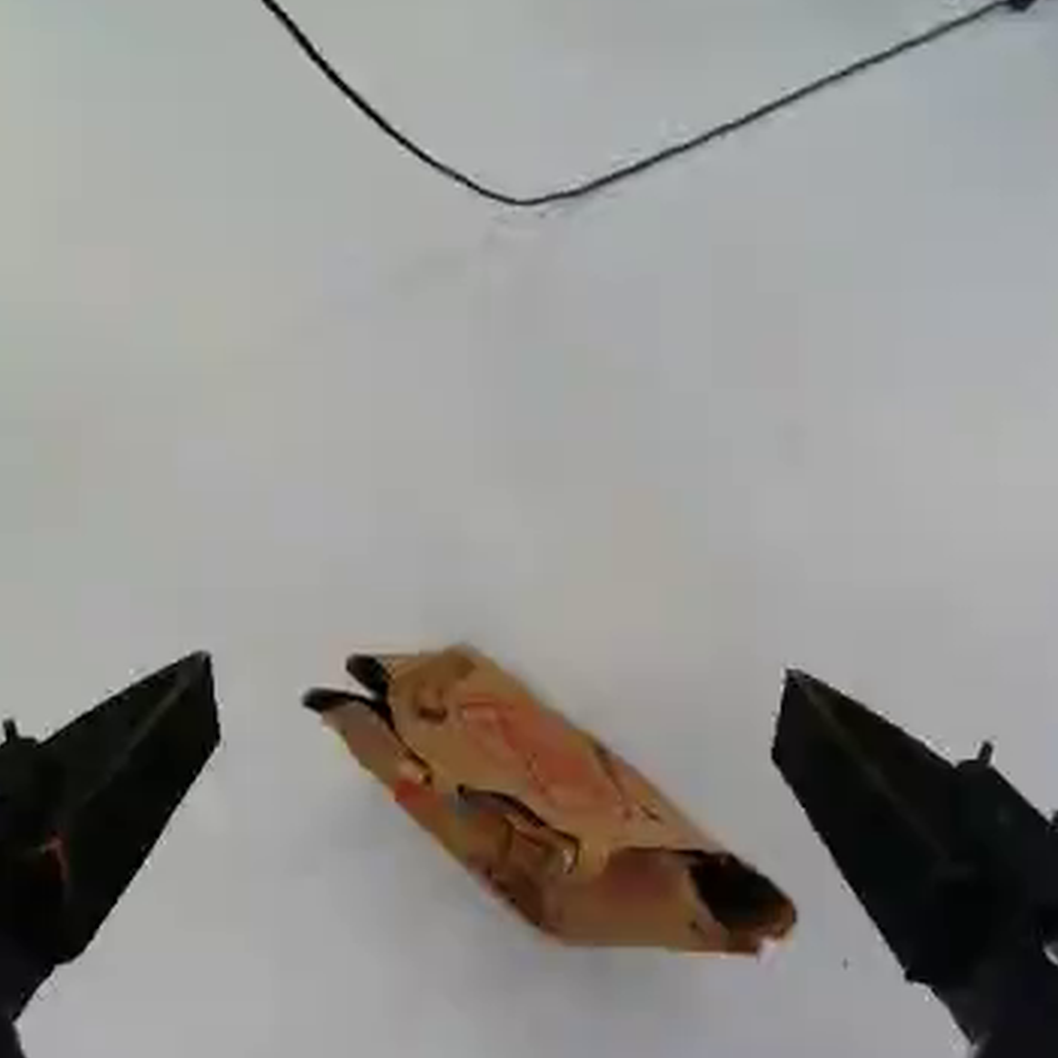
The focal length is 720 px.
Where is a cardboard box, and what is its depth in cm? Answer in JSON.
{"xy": [538, 809], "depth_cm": 53.3}
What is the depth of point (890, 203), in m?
1.140
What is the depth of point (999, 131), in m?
1.201
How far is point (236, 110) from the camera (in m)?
1.244
